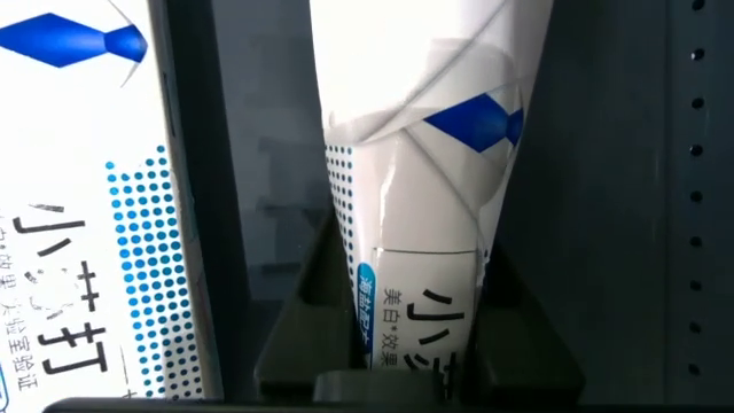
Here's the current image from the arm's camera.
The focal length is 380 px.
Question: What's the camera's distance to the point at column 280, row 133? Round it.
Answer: Approximately 5 in.

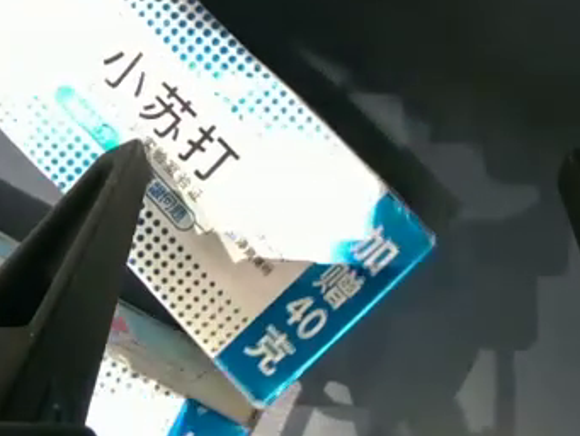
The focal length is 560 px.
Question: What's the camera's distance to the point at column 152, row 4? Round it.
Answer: Approximately 5 in.

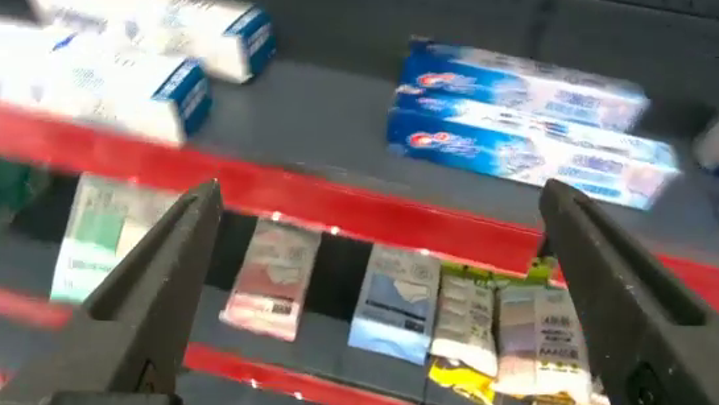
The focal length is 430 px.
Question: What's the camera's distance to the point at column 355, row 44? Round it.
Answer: Approximately 18 in.

